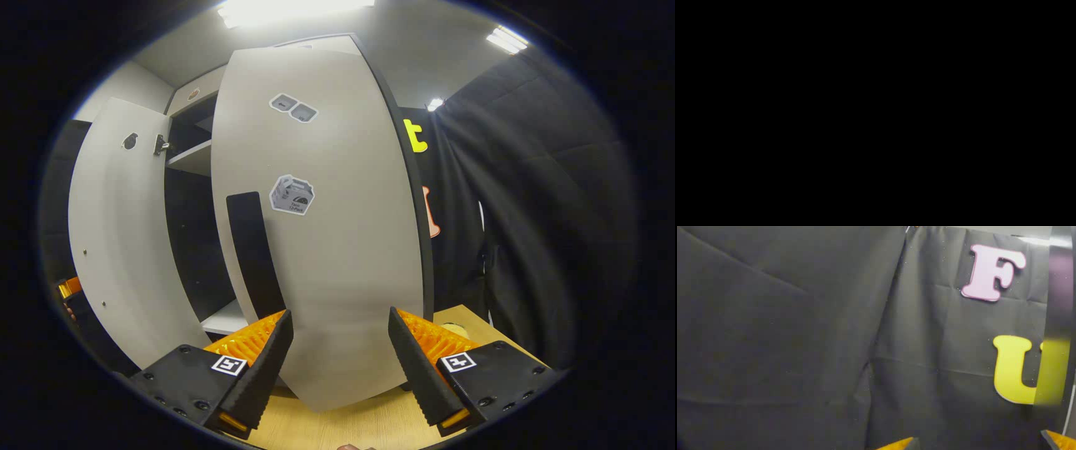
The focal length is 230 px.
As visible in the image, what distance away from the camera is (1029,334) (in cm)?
88.4

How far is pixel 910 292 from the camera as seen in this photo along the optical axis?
113.9 cm

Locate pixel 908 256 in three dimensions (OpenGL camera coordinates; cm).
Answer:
(15.6, 52.8, -120.1)

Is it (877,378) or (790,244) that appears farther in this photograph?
(877,378)

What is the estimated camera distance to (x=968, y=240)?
1.114m

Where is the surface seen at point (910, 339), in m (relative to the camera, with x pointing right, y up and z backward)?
(0.166, -0.008, -1.076)

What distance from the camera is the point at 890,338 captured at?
1.099m

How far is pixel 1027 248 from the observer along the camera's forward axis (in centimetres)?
96.9

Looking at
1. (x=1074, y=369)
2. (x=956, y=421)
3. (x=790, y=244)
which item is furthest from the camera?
(x=956, y=421)

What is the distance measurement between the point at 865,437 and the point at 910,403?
0.311 meters

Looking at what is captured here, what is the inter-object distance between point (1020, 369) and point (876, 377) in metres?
0.687

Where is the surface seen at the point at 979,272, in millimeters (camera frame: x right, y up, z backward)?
(524, 397, -1041)

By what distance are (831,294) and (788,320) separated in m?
0.238

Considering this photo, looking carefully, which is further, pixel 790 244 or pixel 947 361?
pixel 947 361

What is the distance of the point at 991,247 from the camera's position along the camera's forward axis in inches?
40.95

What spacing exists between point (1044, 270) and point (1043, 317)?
1.096ft

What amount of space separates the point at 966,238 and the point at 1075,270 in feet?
3.270

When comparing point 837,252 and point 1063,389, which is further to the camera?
point 837,252

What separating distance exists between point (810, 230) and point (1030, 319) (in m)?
1.095

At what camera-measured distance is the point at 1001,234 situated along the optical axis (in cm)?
105.0

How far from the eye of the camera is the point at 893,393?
40.59 inches

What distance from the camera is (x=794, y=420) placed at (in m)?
0.729

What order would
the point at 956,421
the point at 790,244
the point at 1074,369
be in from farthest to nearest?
the point at 956,421 > the point at 790,244 > the point at 1074,369
